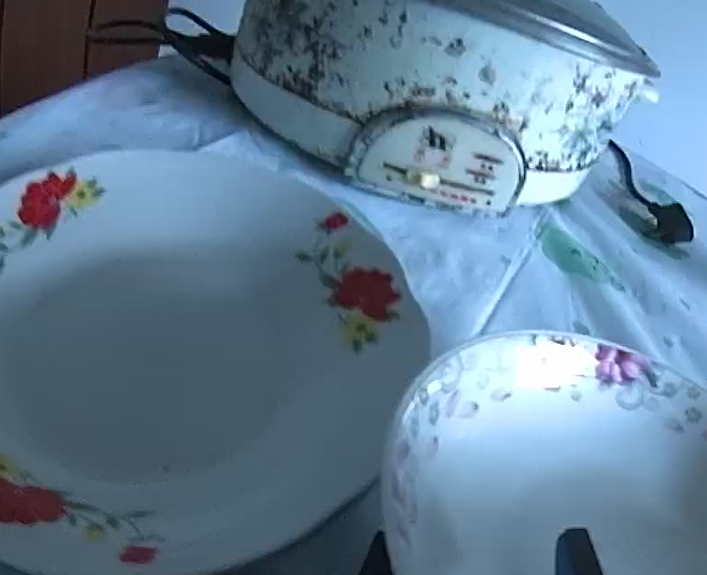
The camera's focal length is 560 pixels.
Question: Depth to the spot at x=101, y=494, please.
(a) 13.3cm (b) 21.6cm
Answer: a

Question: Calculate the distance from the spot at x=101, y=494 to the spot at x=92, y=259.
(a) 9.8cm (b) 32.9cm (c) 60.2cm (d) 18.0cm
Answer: a

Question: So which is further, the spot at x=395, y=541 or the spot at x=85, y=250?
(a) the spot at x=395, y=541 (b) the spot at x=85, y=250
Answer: b

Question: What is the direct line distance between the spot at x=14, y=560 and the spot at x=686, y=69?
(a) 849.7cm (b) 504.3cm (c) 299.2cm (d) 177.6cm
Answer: d

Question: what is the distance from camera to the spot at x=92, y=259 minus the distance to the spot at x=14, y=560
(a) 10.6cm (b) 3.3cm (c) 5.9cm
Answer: a

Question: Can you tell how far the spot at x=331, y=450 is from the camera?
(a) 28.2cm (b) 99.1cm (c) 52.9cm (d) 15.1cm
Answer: d

